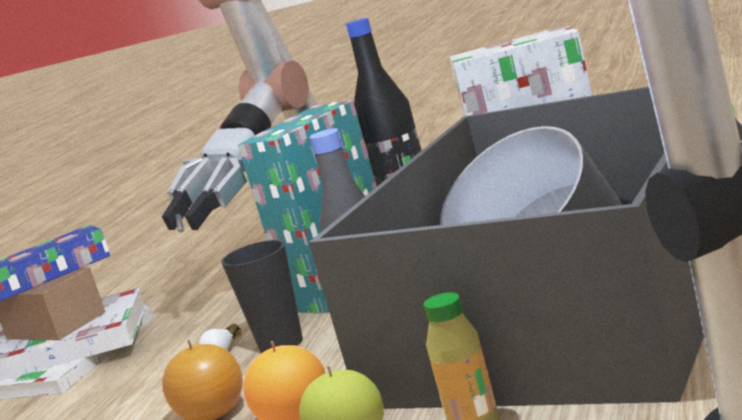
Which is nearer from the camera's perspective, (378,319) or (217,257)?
(378,319)

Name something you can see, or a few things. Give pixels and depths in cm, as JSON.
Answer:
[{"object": "cup", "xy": [265, 292], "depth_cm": 120.4}, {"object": "box", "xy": [52, 308], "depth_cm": 133.0}]

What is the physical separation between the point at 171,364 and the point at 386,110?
469 millimetres

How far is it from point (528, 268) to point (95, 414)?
0.544 metres

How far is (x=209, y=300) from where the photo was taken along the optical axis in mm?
1477

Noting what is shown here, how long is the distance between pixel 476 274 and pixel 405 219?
0.748ft

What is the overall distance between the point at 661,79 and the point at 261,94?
2.659 feet

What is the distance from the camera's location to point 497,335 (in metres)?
0.949

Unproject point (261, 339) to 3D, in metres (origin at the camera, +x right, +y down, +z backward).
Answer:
(-0.121, 0.142, -1.229)

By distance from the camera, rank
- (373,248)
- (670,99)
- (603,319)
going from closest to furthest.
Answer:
(670,99), (603,319), (373,248)

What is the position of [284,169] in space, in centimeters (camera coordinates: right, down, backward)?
(-9.8, -4.6, -126.4)

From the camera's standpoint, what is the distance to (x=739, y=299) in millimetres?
726

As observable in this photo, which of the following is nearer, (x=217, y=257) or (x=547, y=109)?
(x=547, y=109)

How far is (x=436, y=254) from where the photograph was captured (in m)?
0.946

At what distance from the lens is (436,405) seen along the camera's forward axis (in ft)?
3.290

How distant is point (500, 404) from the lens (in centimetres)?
97.3

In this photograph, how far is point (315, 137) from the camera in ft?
3.696

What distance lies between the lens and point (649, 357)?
0.896 meters
